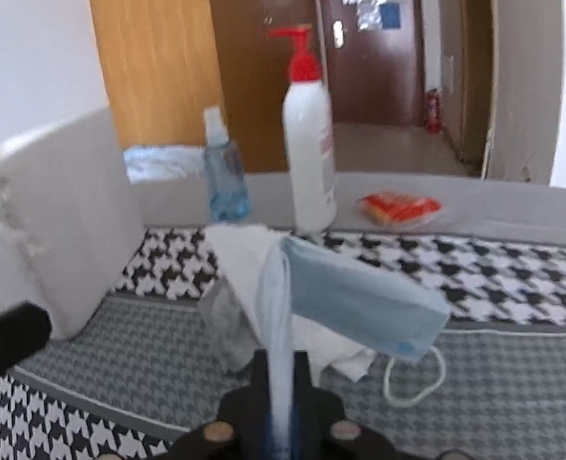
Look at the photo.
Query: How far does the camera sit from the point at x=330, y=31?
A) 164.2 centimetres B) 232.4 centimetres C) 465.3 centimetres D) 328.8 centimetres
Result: D
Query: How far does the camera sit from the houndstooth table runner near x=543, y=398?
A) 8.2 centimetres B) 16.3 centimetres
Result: B
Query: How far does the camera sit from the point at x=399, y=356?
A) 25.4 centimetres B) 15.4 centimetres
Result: B
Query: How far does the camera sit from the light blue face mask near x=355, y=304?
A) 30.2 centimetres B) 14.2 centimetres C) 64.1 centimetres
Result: B
